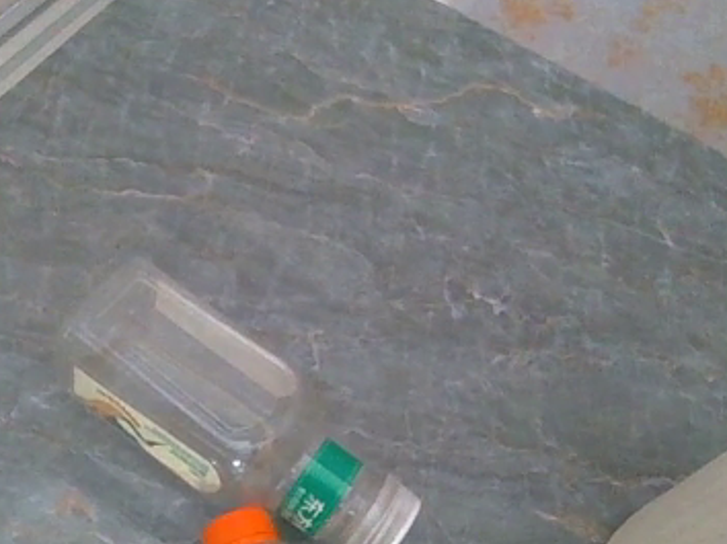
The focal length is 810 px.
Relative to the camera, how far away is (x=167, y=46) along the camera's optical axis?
495mm

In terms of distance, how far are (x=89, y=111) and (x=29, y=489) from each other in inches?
8.72

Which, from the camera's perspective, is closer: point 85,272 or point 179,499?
point 179,499

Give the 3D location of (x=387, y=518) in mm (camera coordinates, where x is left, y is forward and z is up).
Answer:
(-9, 321, -99)

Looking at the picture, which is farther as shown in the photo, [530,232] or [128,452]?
[530,232]

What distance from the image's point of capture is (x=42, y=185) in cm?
41.4

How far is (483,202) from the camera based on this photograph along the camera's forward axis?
0.496m

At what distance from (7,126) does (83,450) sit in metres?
0.194

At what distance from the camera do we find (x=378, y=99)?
52.0 centimetres

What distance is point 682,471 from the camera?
0.428 metres

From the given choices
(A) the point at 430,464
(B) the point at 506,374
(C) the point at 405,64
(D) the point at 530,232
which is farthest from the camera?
(C) the point at 405,64

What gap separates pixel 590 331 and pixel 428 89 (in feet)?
0.618

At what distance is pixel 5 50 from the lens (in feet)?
1.528

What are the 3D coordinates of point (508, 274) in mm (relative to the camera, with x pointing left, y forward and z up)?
(-81, 470, -2)

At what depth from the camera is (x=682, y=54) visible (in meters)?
0.551

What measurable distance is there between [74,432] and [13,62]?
0.236m

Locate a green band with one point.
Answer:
(321,487)

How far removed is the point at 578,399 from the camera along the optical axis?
0.435 m
